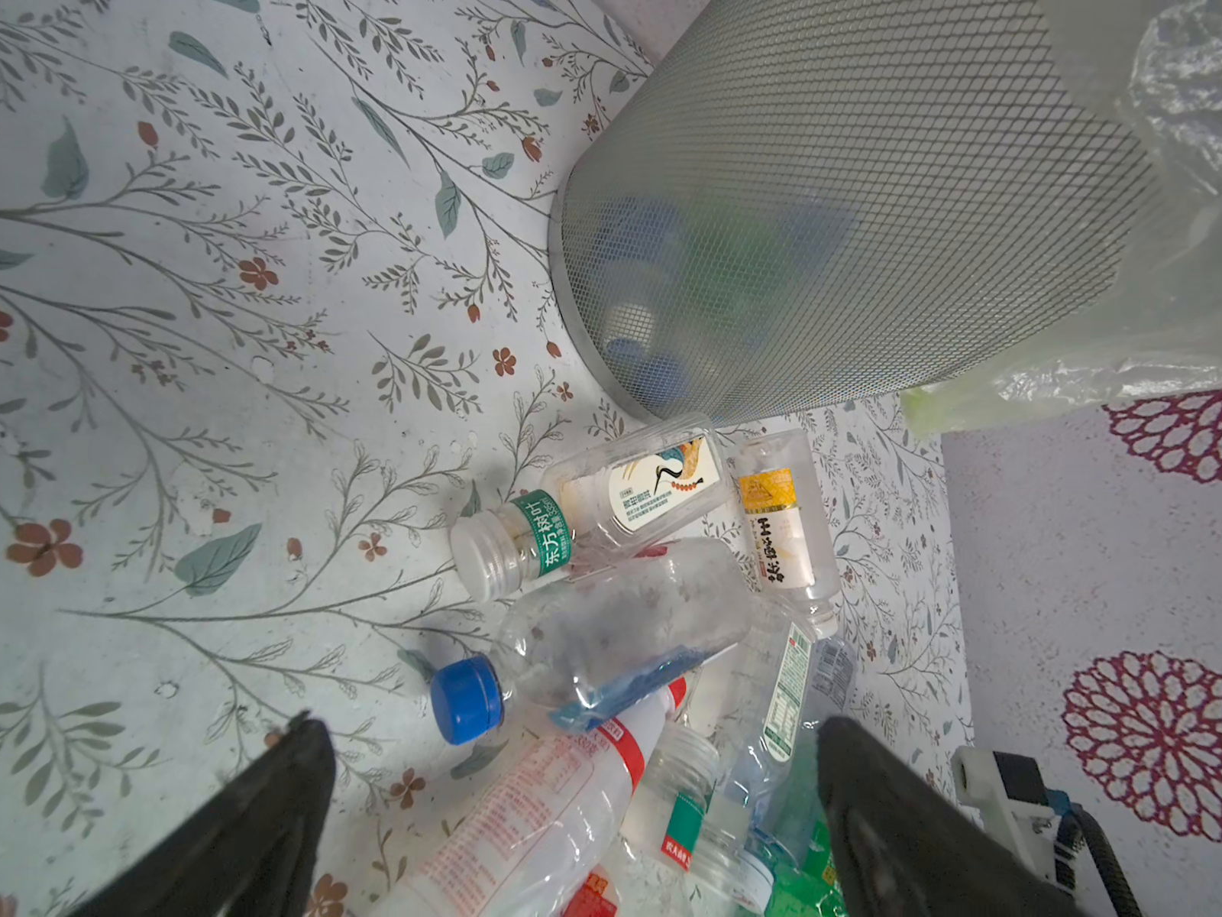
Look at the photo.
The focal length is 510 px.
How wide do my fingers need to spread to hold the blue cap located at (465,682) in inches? I'd estimate 1.2 in.
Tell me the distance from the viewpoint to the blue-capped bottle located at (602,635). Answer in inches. I'd estimate 9.3 in.
